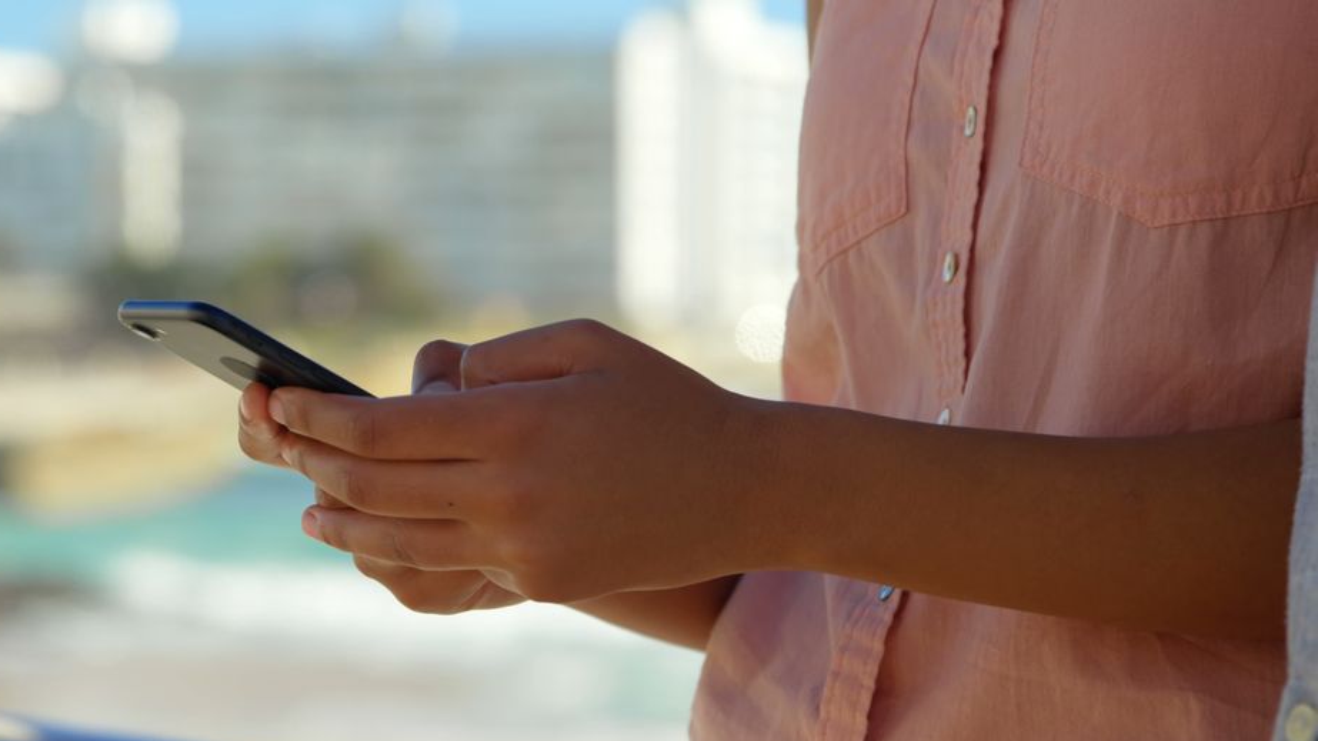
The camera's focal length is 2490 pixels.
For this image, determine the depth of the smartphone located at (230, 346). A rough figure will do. 799mm.
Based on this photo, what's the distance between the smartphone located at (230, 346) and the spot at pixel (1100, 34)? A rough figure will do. 313mm.
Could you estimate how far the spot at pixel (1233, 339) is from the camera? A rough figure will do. 810mm.
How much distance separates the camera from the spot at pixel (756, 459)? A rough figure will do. 753mm.
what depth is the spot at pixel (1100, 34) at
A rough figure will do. 847mm.
